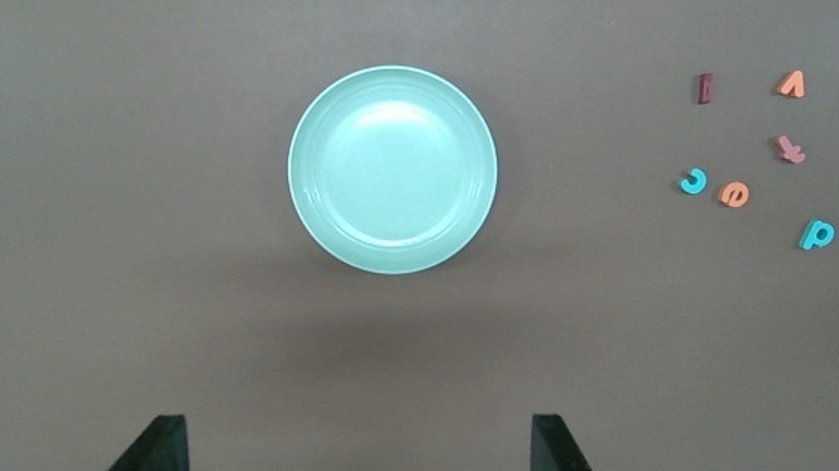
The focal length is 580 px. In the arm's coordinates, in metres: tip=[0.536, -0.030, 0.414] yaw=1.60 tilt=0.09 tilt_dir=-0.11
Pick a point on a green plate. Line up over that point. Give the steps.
Green plate: pixel (390, 164)
Where the gripper would land: (392, 196)
Error right in the picture: about -0.001 m
Error up in the picture: about 0.032 m
Picture right, in the arm's axes = (cos(yaw), sin(yaw)) = (cos(1.60), sin(1.60)) = (-0.029, 1.000)
Picture up, in the arm's axes = (-sin(yaw), cos(yaw)) = (-1.000, -0.029)
Move = error right * picture right + error up * picture up = -0.001 * (-0.029, 1.000) + 0.032 * (-1.000, -0.029) = (-0.032, -0.002) m
Target = tip + move = (0.536, -0.030) + (-0.032, -0.002) = (0.504, -0.032) m
Length of the move = sqrt((-0.032)^2 + (-0.002)^2) = 0.032 m
Lined up already (within 0.02 m)? 0.032 >= 0.02, so no
